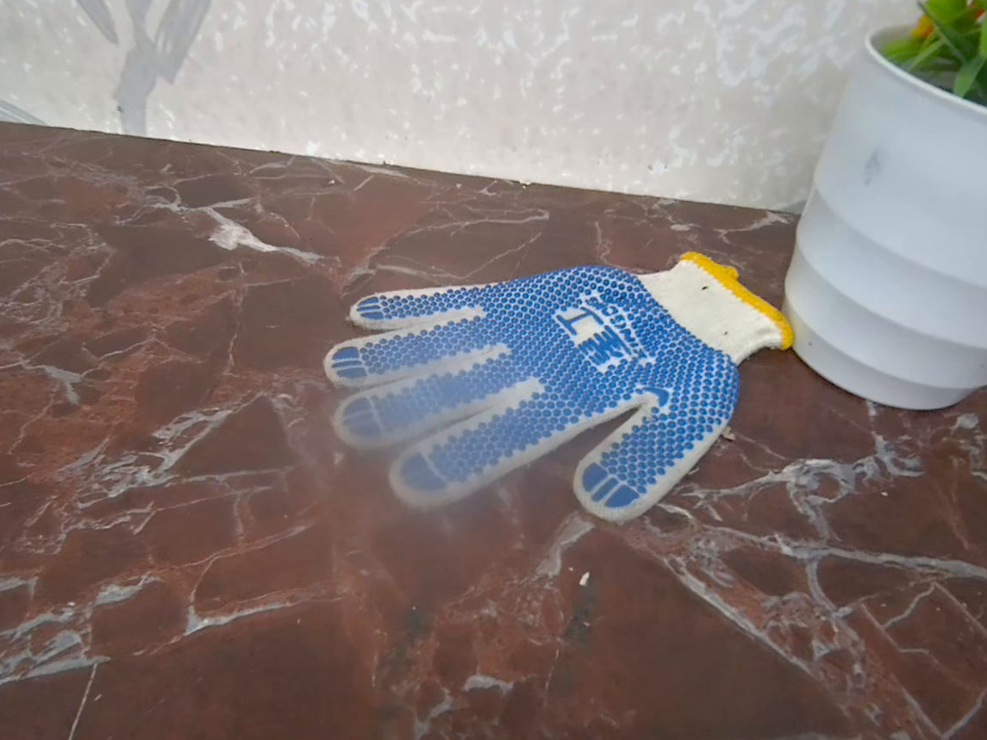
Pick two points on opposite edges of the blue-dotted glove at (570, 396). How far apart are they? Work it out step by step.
True size ≈ 17.8 cm
Edges: (335, 425), (737, 376)
Size in pixels = √((737 − 335)² + (425 − 376)²) = 405 px
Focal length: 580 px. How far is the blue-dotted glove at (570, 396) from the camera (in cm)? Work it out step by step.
Depth = focal length × true size ÷ size in pixels = 580 × 17.8 ÷ 405 = 25.5 cm
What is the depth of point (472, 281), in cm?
31.3
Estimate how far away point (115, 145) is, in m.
0.384
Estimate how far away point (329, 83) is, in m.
0.398
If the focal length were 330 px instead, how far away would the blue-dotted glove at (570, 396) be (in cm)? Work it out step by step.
Depth = focal length × true size ÷ size in pixels = 330 × 17.8 ÷ 405 = 14.5 cm
